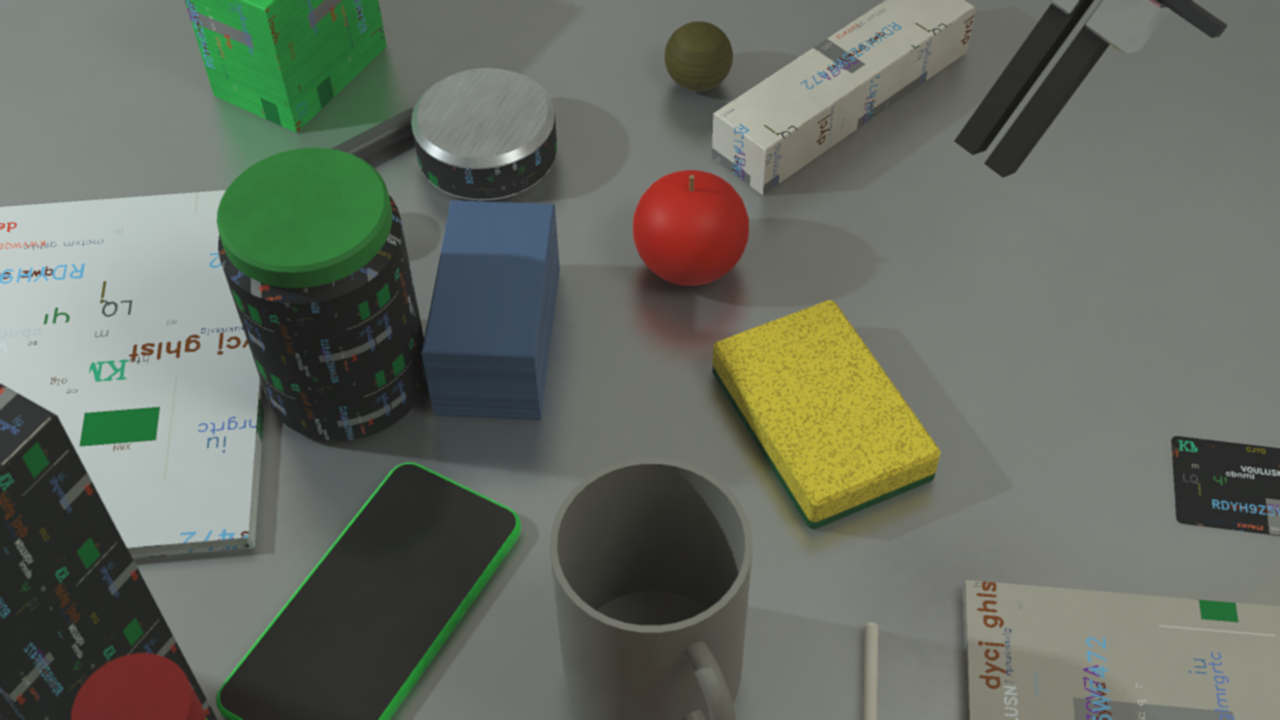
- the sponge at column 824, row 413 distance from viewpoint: 0.79m
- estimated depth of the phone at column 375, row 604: 0.74m
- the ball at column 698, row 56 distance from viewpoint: 0.94m
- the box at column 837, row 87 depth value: 0.92m
